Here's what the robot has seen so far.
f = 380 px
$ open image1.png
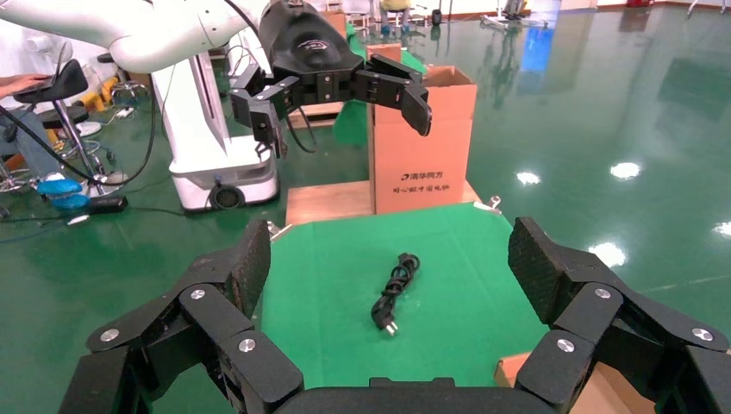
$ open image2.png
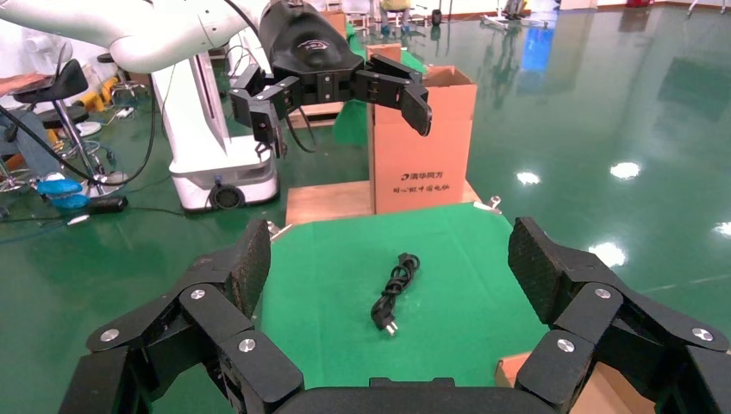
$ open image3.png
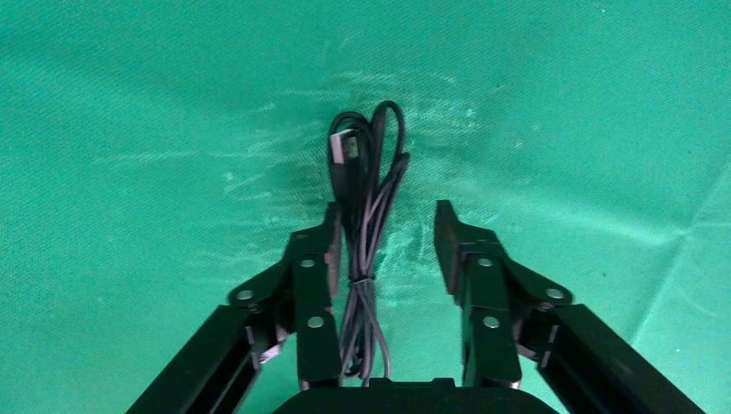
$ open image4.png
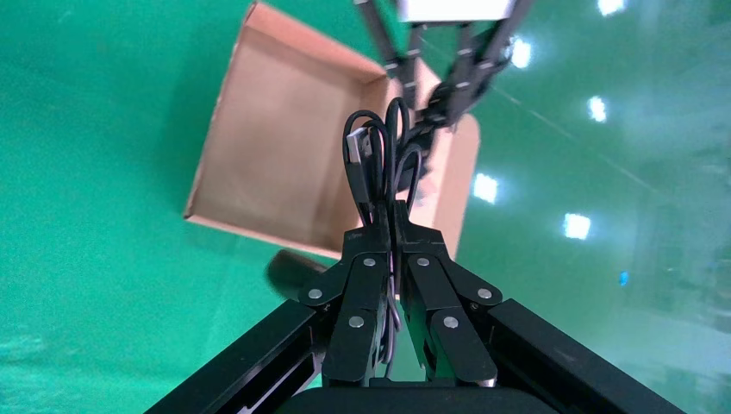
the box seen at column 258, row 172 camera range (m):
0.4
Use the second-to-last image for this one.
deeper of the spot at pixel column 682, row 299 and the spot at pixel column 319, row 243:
spot at pixel column 682, row 299
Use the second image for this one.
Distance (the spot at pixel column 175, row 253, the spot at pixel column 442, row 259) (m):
1.5
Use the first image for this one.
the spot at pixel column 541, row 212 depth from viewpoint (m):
1.9
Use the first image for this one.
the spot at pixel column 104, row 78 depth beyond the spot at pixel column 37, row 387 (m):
2.7
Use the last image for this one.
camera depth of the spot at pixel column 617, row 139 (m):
0.9
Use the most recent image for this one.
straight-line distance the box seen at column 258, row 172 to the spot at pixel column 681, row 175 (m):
1.2
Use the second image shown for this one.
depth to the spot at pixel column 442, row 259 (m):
0.8
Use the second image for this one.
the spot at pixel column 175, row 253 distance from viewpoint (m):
1.9
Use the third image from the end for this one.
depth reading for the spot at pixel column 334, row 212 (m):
2.0
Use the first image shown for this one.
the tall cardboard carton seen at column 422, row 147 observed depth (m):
1.5
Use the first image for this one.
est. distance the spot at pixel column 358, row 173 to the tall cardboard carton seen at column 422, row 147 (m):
0.9
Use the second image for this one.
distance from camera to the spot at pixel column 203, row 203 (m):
2.1
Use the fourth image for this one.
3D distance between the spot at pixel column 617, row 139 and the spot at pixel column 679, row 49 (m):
0.4
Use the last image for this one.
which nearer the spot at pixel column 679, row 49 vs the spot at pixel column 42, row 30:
spot at pixel column 42, row 30
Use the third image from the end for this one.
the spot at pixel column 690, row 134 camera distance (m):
2.6
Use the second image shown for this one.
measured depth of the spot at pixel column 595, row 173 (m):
2.2
